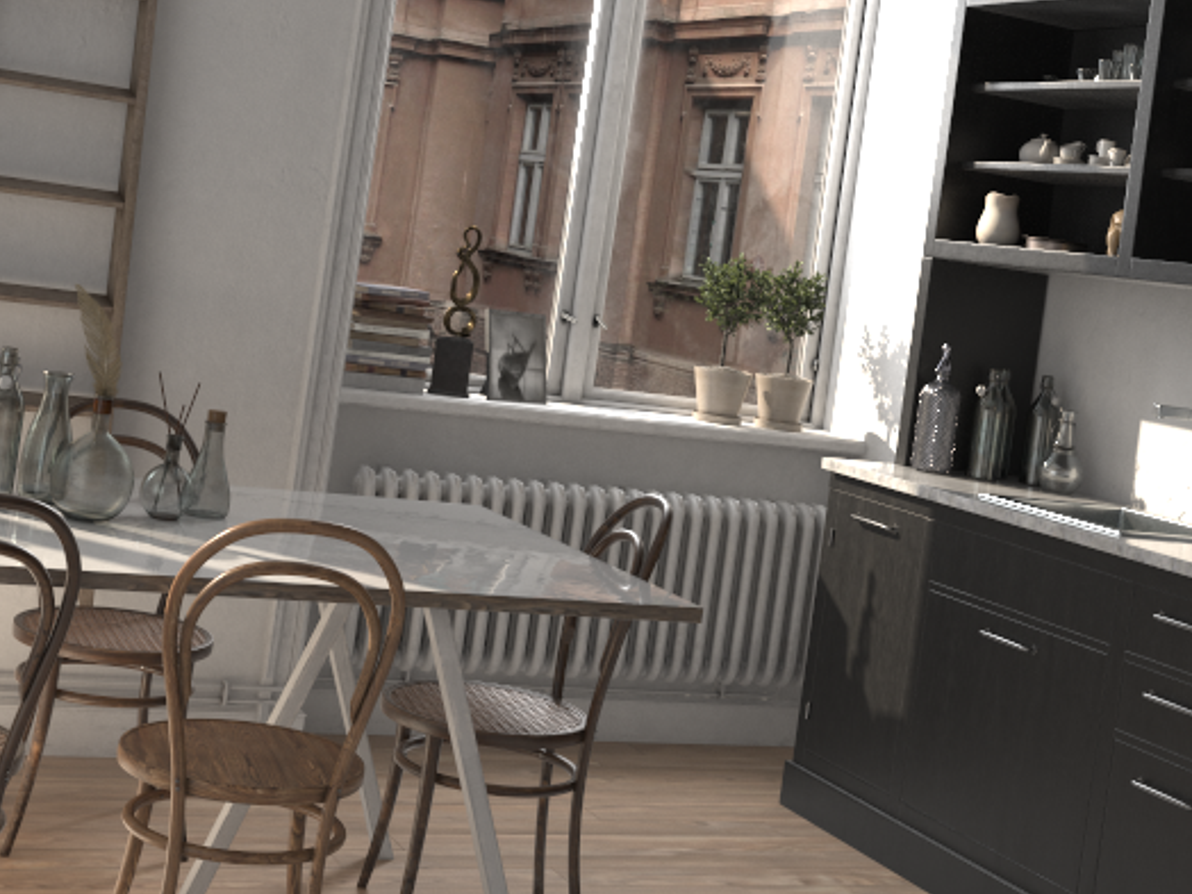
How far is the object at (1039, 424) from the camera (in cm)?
551.7
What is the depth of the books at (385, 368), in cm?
565.3
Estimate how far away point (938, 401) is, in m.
5.43
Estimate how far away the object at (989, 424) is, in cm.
547.7
